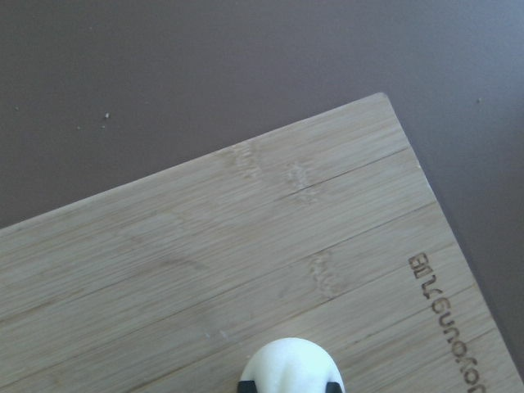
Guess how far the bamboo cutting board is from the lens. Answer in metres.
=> 0.192 m
